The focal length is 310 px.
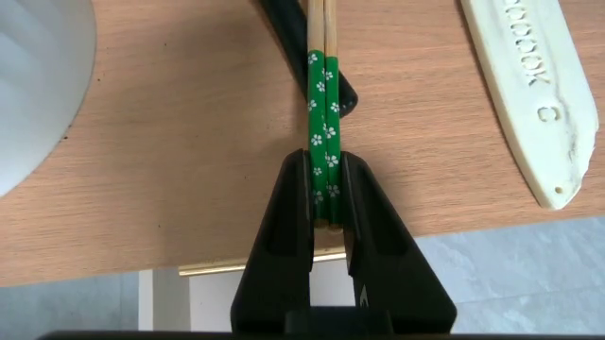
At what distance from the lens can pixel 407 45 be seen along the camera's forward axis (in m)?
0.169

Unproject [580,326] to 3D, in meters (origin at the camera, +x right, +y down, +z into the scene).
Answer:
(0.751, 0.422, 0.819)

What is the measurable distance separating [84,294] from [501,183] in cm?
98.0

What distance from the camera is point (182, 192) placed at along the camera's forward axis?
0.488 feet

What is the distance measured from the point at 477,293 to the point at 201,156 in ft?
3.028

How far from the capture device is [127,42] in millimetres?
177

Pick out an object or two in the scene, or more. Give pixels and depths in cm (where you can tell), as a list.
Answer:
- black spoon (284, 32): 15.3 cm
- white sheathed knife (530, 95)

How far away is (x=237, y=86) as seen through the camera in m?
0.169

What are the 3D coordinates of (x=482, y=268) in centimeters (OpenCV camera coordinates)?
(49.6, 27.2, 83.5)

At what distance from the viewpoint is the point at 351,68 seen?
16.0cm

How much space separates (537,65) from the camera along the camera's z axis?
158 mm

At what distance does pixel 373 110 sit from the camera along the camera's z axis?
0.517 ft

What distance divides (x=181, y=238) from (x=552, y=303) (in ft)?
3.483

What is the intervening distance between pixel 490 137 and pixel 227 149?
0.452 feet

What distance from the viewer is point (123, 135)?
0.157 metres
